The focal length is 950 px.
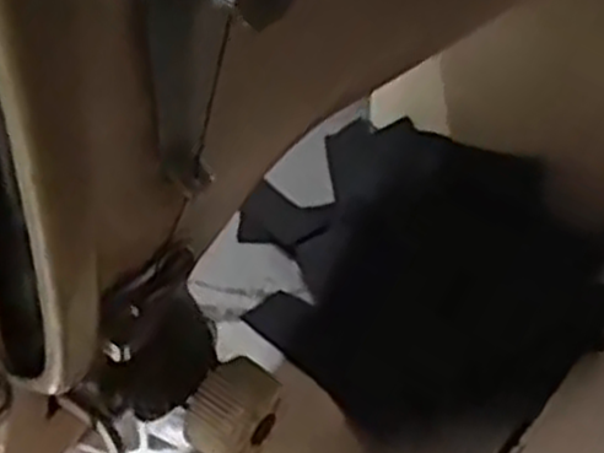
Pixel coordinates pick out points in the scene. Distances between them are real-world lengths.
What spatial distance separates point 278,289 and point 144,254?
224mm

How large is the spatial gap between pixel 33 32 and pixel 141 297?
7.8 centimetres

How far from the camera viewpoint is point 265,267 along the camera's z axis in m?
0.40

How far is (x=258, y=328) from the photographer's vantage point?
381 mm

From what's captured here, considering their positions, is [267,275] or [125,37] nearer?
[125,37]

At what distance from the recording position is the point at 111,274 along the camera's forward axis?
170 mm

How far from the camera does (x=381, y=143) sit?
443 millimetres

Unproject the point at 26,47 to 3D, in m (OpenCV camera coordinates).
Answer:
(-0.031, -0.020, 0.109)

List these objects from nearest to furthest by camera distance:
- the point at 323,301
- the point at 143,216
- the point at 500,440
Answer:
1. the point at 143,216
2. the point at 500,440
3. the point at 323,301

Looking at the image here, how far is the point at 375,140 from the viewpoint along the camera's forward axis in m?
0.45

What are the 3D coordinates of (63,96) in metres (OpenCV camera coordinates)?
(-0.028, -0.016, 0.114)

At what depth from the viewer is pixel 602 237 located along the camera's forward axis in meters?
0.43

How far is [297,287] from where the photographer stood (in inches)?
15.55

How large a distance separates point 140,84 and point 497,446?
243 millimetres

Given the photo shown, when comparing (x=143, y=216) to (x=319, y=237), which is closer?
(x=143, y=216)

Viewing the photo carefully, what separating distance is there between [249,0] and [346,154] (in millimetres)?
312

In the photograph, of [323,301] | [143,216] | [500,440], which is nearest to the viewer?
[143,216]

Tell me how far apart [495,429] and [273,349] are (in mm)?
91

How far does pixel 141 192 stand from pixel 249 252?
242 mm

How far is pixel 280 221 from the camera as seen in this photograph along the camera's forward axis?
0.42 meters

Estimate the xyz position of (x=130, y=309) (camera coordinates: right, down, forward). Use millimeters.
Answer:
(-31, 15, 176)

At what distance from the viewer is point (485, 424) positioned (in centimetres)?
35.8

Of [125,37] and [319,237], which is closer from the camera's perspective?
[125,37]
